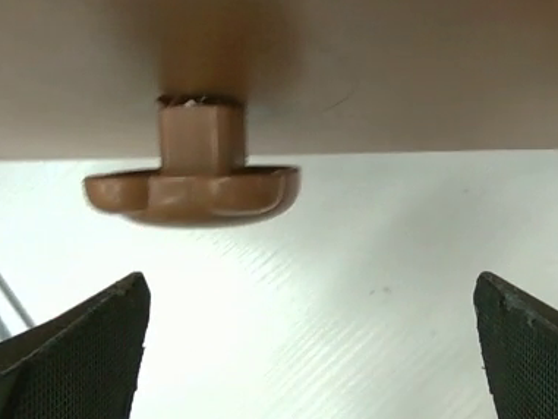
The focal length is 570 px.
Query: Compute the depth of the spot at pixel (267, 277) in camera coordinates. (in centimetres) Round it.
Result: 31 centimeters
Query: Which is at less depth: the spot at pixel (287, 262) or the spot at pixel (456, 65)?
Result: The spot at pixel (456, 65)
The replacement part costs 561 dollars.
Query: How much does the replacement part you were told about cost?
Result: The replacement part costs 561 dollars.
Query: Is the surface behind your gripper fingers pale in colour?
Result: Yes, it is.
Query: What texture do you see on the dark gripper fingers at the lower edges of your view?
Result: They have a fine ribbed texture.
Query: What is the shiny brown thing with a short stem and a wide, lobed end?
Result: A knob or handle
